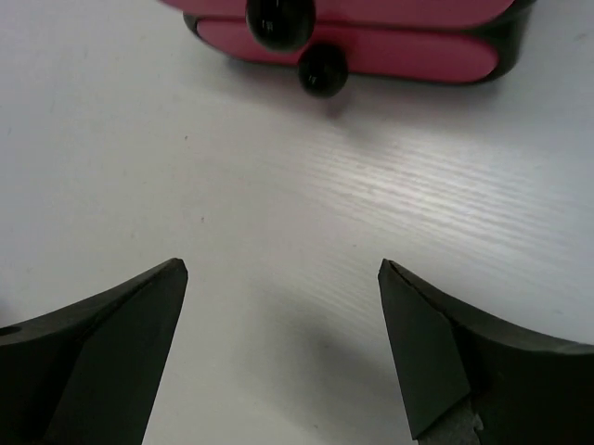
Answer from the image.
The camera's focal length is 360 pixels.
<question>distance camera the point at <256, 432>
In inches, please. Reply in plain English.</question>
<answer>The depth is 9.7 inches.</answer>
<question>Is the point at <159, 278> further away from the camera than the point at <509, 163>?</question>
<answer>No.</answer>
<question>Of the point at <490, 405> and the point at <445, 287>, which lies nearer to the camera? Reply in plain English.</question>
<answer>It's the point at <490, 405>.</answer>
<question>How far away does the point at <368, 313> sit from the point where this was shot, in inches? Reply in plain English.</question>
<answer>It's roughly 8.8 inches from the lens.</answer>
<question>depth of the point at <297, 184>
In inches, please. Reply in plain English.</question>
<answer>Close to 9.7 inches.</answer>
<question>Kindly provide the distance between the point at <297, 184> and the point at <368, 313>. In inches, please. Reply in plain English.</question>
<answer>Around 3.8 inches, point to point.</answer>
